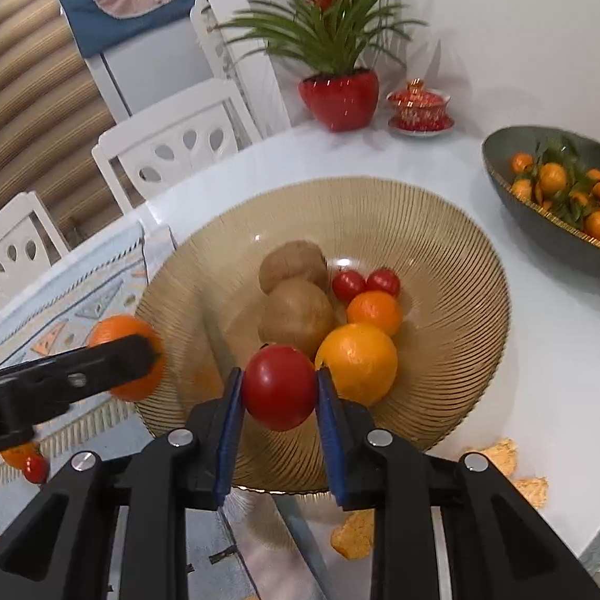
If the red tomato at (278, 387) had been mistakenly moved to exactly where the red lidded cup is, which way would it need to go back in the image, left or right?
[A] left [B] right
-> [A] left
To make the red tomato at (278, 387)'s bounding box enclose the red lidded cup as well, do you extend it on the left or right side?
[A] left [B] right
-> [B] right
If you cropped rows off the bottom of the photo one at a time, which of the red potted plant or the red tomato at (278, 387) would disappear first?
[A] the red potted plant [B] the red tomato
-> [B] the red tomato
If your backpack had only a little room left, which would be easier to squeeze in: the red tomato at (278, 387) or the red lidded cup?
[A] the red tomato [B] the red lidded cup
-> [A] the red tomato
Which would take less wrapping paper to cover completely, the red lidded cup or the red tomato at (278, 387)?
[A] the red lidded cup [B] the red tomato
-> [B] the red tomato
